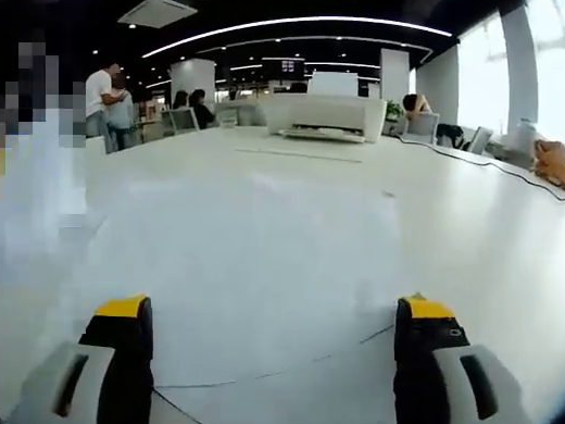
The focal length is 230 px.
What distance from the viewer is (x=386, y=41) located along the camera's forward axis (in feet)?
11.927

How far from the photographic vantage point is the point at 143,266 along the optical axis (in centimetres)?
13.8

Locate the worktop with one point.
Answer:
(512,249)

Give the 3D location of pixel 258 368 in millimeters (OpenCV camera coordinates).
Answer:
(-10, 69, 84)

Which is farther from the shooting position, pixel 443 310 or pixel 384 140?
pixel 384 140

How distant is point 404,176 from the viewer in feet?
1.155

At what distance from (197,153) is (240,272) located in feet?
1.411

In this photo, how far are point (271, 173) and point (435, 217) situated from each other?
0.238 m

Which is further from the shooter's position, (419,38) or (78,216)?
(419,38)

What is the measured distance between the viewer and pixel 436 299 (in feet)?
0.375

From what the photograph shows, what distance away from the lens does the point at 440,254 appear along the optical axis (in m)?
0.155

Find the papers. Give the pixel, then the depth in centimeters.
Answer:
(251, 271), 14.5 centimeters

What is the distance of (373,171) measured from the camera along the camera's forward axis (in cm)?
37.0

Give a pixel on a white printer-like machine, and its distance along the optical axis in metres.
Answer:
[322, 116], 0.716 metres

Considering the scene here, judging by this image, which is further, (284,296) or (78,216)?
(78,216)

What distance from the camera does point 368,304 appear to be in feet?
0.386

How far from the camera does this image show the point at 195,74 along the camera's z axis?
511.8 cm

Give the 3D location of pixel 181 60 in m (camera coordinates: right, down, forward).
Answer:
(-2.708, -4.089, 4.765)

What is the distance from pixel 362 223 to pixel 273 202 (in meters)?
0.096

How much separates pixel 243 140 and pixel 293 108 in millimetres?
215
